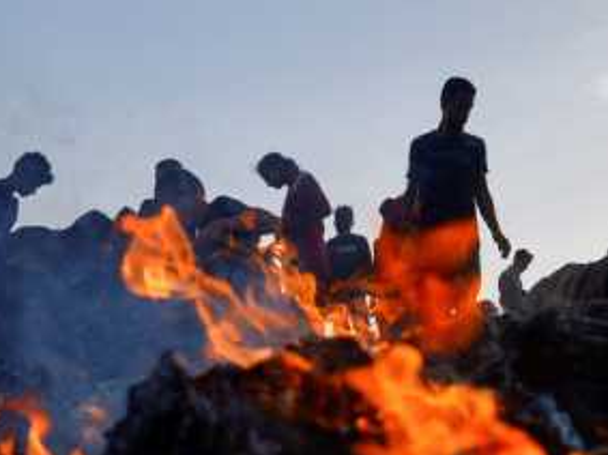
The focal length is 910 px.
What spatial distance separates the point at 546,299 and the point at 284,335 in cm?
502

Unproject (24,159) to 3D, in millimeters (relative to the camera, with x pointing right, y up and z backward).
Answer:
(-3707, 898, -11900)

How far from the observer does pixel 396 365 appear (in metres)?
5.02

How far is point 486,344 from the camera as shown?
6.49 metres

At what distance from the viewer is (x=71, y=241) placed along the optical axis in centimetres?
1262

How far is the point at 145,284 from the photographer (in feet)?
27.8

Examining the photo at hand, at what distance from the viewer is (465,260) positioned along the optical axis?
25.5 feet

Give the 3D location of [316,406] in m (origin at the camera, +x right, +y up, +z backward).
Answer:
(0.07, -1.02, -5.12)

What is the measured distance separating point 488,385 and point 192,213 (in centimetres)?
640

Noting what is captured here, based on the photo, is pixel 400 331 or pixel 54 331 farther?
pixel 54 331

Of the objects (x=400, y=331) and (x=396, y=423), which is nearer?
(x=396, y=423)

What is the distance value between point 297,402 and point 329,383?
0.22 m

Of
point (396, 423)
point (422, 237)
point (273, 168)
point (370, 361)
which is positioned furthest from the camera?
point (273, 168)

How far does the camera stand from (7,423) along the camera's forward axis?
1071cm

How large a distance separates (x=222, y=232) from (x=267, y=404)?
578 cm

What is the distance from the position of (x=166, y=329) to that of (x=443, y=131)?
17.7 feet

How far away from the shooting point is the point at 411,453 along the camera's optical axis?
4486 millimetres

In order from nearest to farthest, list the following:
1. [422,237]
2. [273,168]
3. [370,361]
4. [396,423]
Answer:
1. [396,423]
2. [370,361]
3. [422,237]
4. [273,168]

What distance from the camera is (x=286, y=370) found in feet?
17.3

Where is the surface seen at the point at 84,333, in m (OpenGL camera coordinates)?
(-3.00, -1.46, -12.27)

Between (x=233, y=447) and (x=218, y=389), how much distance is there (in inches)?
18.4

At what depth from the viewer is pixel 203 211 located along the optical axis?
11500 millimetres

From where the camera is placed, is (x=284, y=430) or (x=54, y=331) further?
(x=54, y=331)
